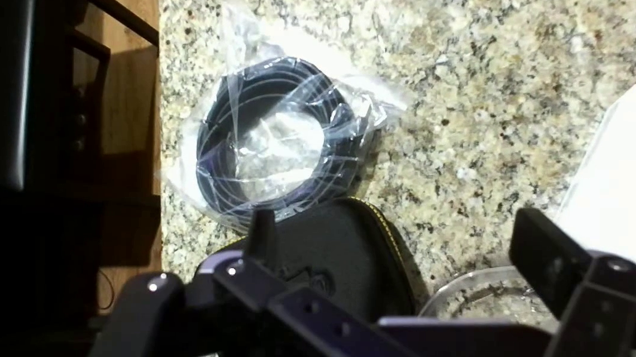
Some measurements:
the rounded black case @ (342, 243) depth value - 274 millimeters
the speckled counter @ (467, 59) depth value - 320 millimeters
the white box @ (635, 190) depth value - 244 millimeters
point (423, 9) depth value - 335 millimeters
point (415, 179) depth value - 320 millimeters
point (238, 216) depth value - 309 millimeters
